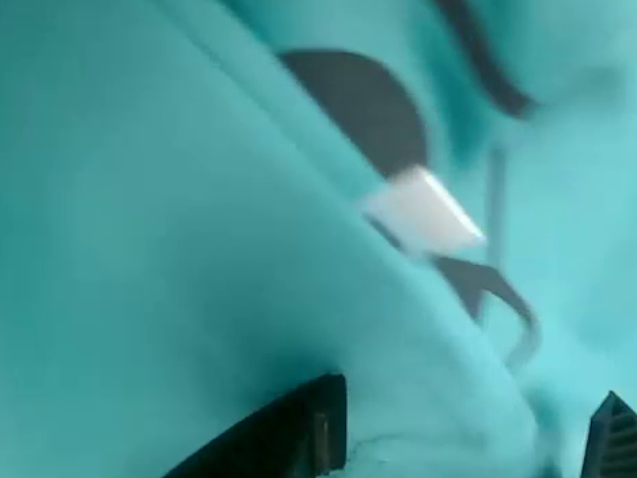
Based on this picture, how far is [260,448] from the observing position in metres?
0.10

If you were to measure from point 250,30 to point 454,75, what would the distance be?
4.0 cm

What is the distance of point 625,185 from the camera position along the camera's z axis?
136mm

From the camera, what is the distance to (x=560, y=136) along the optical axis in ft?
0.42

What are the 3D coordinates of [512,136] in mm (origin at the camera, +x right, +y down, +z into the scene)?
(41, -22, 126)

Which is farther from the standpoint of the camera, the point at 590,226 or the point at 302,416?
the point at 590,226

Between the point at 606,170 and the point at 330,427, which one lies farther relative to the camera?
the point at 606,170

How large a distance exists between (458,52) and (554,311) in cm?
6.5

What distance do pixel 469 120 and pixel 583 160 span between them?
1.19 inches

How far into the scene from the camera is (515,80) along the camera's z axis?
12.2cm

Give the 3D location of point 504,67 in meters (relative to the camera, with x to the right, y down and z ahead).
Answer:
(0.037, -0.034, 0.121)

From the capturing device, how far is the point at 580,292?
0.464ft

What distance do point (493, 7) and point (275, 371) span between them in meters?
0.08

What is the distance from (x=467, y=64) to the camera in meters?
0.12

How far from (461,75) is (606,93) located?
35mm

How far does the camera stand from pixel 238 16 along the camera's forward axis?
10.5 centimetres

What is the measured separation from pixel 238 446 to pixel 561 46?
0.10 metres

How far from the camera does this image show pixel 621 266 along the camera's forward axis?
0.463 feet

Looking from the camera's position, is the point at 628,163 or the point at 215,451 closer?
the point at 215,451

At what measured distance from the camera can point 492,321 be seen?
0.447 ft

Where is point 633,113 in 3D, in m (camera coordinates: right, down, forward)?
(0.070, -0.028, 0.131)
